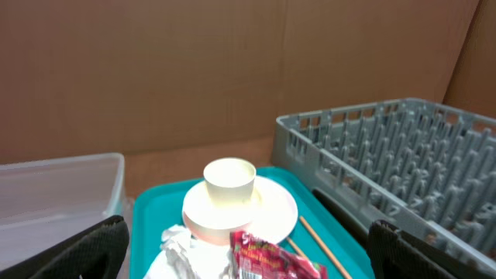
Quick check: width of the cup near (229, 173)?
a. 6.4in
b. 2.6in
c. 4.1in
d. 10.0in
b. 2.6in
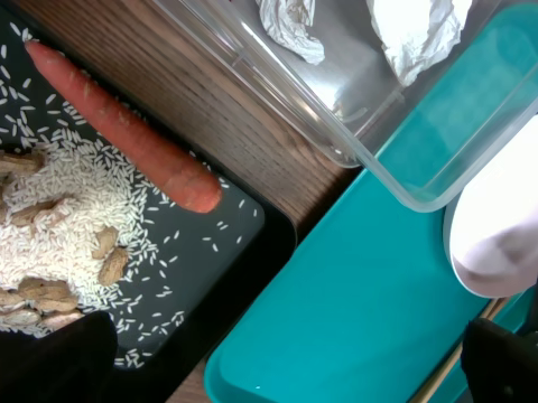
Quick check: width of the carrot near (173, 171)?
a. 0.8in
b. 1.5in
a. 0.8in
